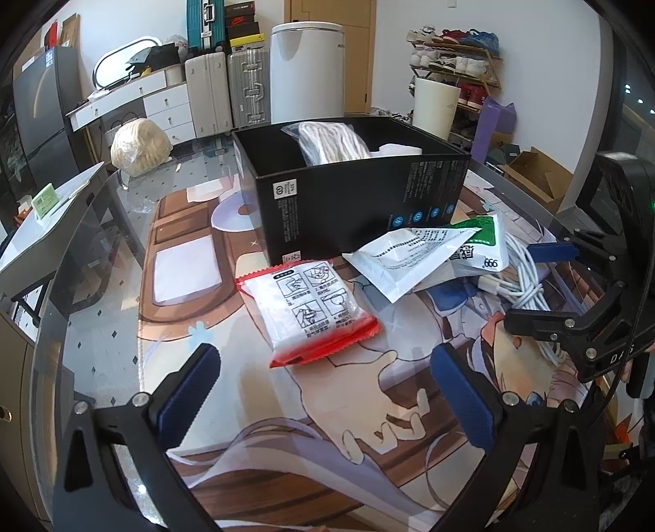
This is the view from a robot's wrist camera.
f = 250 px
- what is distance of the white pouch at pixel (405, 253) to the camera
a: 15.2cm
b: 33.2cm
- a
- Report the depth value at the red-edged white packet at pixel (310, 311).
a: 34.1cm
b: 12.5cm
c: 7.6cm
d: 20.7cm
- b
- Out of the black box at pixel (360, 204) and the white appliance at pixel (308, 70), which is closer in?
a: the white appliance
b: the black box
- b
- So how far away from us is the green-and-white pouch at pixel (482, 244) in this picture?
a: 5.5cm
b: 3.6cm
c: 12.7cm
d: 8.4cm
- c
